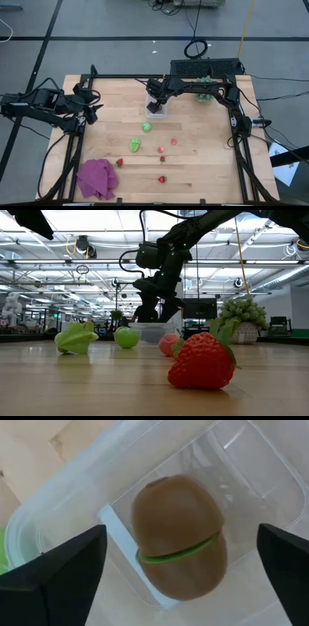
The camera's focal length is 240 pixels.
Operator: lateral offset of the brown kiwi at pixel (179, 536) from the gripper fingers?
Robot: 0.1 centimetres left
